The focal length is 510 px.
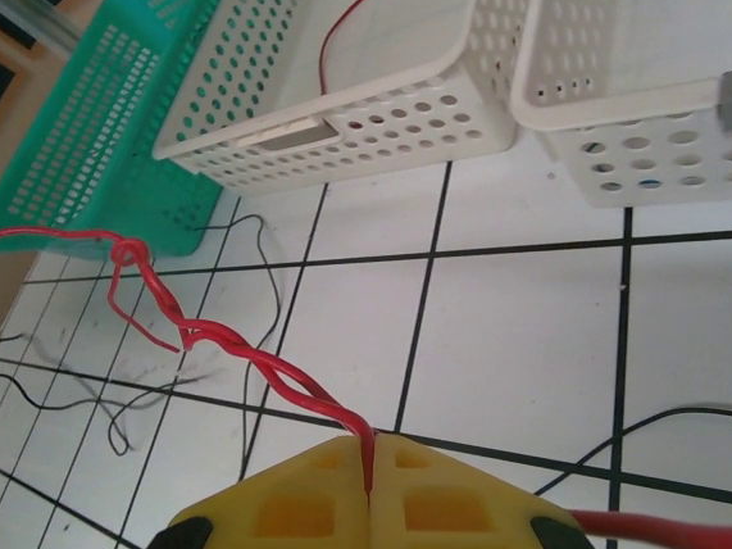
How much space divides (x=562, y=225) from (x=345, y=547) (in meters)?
0.22

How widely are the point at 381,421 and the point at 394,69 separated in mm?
255

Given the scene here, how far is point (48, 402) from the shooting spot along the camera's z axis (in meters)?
0.47

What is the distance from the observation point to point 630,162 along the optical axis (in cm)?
19.5

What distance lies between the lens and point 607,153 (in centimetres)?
19.3

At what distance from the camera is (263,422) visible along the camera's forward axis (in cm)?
30.5

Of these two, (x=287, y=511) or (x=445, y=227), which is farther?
(x=445, y=227)

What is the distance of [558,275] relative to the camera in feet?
0.78

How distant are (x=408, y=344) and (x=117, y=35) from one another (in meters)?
0.55

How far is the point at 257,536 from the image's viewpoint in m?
0.06

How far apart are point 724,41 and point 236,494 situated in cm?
28.7

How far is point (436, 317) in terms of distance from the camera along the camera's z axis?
26.7cm

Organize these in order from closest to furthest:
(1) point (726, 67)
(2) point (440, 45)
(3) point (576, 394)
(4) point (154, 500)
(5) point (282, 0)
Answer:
1. (3) point (576, 394)
2. (1) point (726, 67)
3. (4) point (154, 500)
4. (2) point (440, 45)
5. (5) point (282, 0)

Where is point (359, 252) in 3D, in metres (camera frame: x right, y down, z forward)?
(-0.004, -0.014, 0.320)

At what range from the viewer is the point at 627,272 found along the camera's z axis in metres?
0.22

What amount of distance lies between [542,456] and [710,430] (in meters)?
0.06

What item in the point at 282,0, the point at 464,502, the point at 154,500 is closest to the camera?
the point at 464,502

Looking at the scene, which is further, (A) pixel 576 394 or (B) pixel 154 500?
(B) pixel 154 500

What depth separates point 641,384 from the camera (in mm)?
200

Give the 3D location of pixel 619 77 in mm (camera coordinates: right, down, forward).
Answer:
(131, -101, 261)

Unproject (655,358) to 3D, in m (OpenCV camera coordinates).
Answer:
(0.115, 0.033, 0.200)

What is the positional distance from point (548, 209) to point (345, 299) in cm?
12.7
